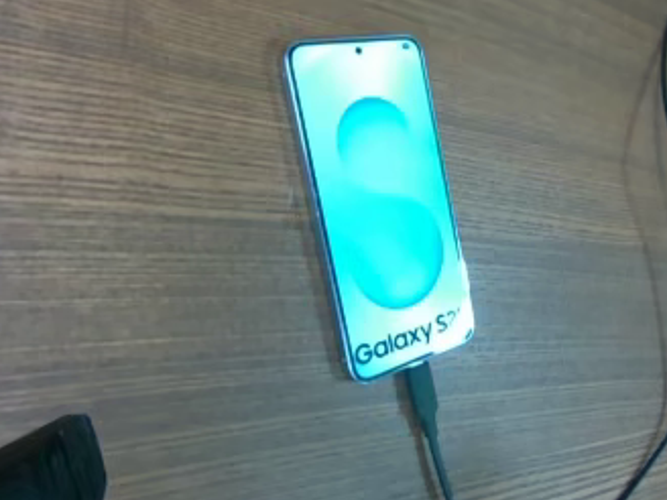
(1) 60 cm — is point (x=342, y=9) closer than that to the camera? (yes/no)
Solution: Yes.
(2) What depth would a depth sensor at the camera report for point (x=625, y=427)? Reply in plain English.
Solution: Maybe 38.8 cm.
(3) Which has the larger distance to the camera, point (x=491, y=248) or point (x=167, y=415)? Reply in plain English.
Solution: Point (x=491, y=248) sits farther back.
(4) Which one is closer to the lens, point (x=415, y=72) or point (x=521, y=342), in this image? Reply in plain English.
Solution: Point (x=415, y=72) is in front.
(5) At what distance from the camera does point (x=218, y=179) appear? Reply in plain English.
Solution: 26.1 cm, roughly.
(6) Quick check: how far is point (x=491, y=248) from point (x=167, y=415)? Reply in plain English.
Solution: 17.2 cm
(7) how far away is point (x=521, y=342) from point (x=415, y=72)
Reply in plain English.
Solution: Around 15.2 cm, point to point.
